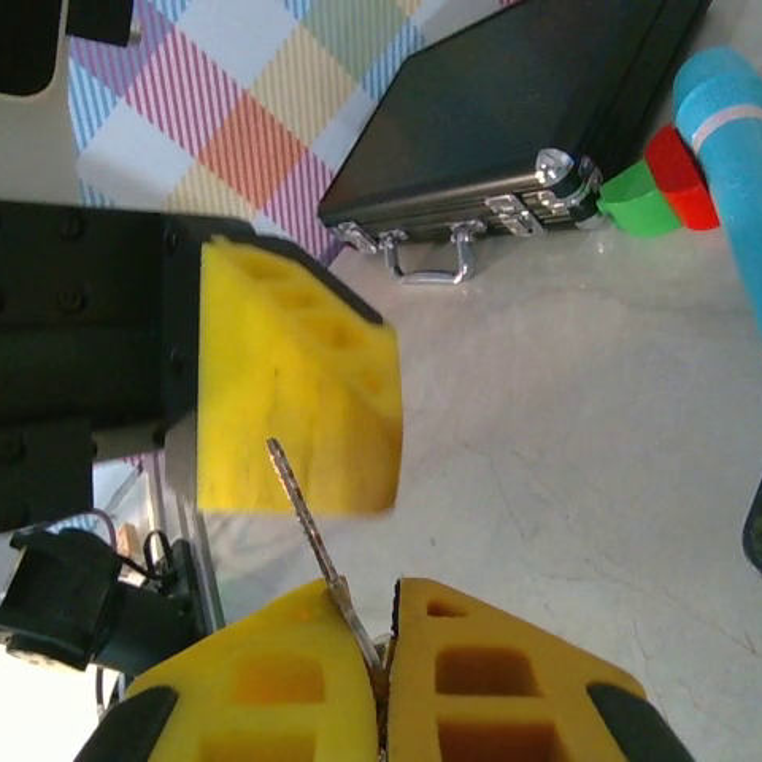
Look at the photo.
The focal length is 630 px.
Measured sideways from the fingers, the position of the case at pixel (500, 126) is 0.086 meters right.
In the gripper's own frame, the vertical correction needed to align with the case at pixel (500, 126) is 0.043 meters up.
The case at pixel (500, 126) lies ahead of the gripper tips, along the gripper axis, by 0.386 meters.
